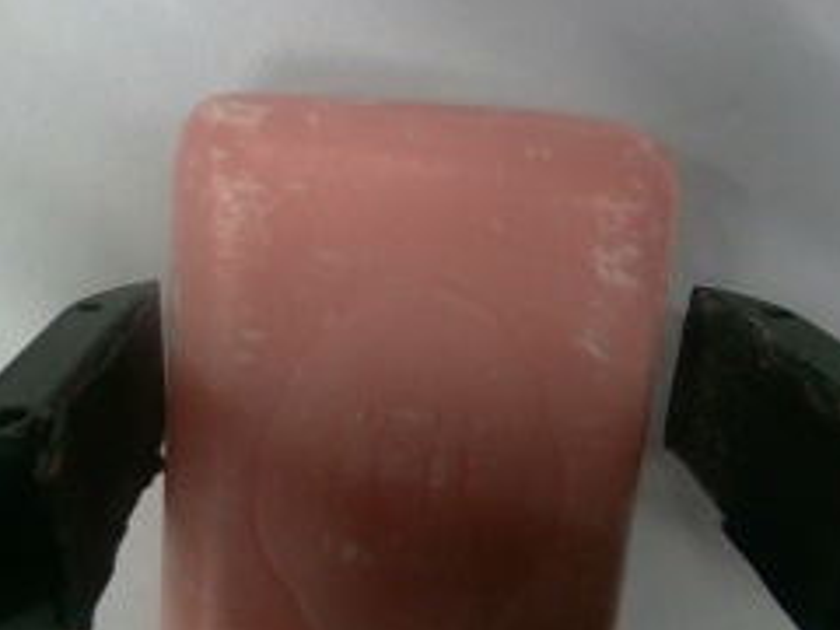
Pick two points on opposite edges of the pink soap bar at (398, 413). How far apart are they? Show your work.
Physical span ≈ 4.3 cm
Edge pixels: (172, 406), (644, 422)
Span in pixels = √((644 − 172)² + (422 − 406)²) = 472 px
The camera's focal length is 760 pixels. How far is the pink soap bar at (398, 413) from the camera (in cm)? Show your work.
Distance = focal length × physical span ÷ span in pixels = 760 × 4.3 ÷ 472 = 6.9 cm
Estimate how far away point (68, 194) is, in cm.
10.3
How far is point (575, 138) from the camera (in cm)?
6.5
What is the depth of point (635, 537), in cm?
11.2
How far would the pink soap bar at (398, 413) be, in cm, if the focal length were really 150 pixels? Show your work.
Distance = focal length × physical span ÷ span in pixels = 150 × 4.3 ÷ 472 = 1.4 cm
